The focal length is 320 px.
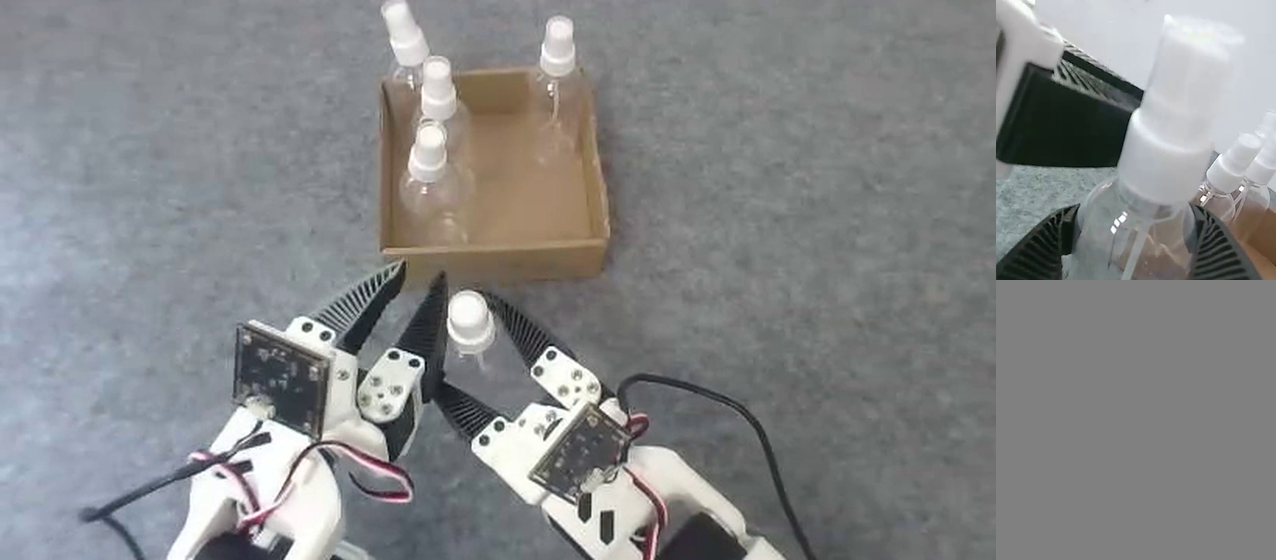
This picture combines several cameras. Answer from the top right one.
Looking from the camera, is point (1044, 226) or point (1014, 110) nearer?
point (1014, 110)

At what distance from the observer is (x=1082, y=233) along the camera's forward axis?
0.351 ft

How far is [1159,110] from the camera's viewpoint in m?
0.080

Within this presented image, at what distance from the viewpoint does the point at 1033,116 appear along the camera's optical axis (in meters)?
0.074

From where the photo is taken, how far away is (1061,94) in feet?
0.247

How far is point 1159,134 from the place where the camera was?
0.082 meters

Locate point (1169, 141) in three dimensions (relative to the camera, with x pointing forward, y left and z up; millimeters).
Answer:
(82, -8, 0)

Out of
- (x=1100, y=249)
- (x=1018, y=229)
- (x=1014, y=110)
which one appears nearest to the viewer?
(x=1014, y=110)

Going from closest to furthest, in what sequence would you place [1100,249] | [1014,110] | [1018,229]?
[1014,110] → [1100,249] → [1018,229]

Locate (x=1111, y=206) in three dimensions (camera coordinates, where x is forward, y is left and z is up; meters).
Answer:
(0.100, 0.008, -0.021)

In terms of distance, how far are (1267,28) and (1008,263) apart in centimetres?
47.3

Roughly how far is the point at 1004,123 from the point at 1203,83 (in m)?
0.047

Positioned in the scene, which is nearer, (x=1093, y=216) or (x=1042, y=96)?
(x=1042, y=96)

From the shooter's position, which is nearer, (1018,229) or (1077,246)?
(1077,246)

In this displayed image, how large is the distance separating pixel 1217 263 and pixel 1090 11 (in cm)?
71.9

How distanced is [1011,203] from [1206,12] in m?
0.418

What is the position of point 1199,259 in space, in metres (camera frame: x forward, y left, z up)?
(0.093, -0.018, -0.035)

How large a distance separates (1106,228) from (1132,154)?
0.029m

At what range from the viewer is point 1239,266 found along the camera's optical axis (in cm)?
8.7

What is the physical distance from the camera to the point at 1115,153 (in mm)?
94

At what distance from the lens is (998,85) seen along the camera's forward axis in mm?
71

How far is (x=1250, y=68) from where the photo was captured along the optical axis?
1.603ft

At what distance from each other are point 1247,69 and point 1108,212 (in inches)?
17.68
